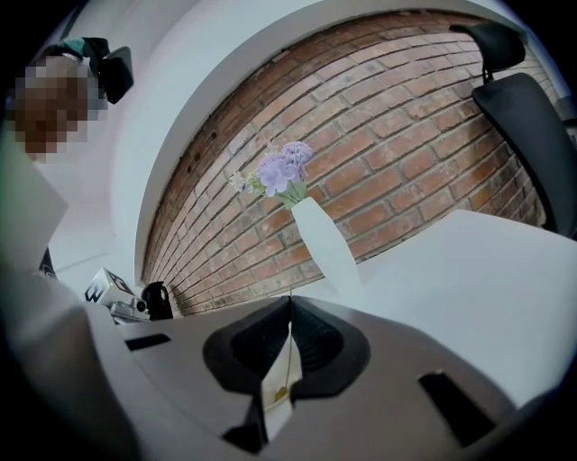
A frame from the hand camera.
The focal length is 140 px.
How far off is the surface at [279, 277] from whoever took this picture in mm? 454 millimetres
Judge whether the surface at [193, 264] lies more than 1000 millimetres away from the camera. no
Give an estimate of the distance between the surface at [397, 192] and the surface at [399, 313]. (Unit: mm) 278 millimetres
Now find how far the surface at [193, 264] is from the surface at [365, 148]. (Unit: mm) 885 millimetres
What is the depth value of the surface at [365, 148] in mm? 286 millimetres
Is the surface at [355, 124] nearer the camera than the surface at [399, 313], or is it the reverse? the surface at [399, 313]
